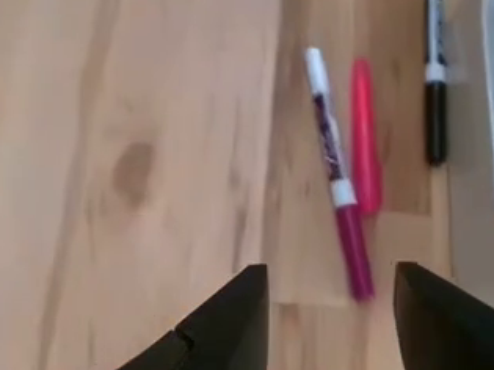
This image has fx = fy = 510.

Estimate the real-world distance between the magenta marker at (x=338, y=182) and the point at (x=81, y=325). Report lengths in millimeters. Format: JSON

{"result_mm": 136}

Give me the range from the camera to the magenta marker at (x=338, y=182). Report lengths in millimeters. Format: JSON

{"result_mm": 249}

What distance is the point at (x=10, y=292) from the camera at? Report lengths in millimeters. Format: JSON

{"result_mm": 234}

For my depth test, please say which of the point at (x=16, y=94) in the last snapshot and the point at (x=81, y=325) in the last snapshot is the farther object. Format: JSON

{"result": "point at (x=16, y=94) in the last snapshot"}

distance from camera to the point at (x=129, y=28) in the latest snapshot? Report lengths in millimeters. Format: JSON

{"result_mm": 281}

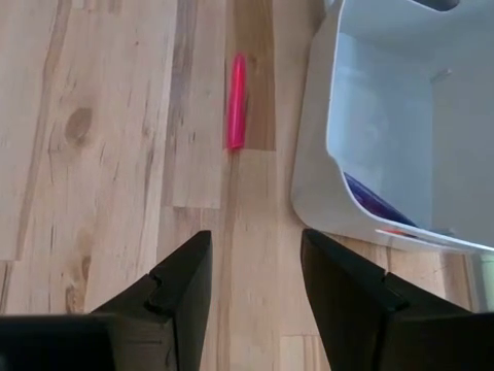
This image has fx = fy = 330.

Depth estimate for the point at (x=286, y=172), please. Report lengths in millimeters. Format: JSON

{"result_mm": 268}

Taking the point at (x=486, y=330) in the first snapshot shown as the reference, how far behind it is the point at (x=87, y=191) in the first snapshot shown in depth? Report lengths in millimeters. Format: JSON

{"result_mm": 181}

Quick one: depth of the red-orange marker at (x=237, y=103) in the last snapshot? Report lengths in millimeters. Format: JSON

{"result_mm": 271}

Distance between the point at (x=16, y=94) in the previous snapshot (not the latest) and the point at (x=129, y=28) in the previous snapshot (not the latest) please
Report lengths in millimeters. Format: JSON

{"result_mm": 67}

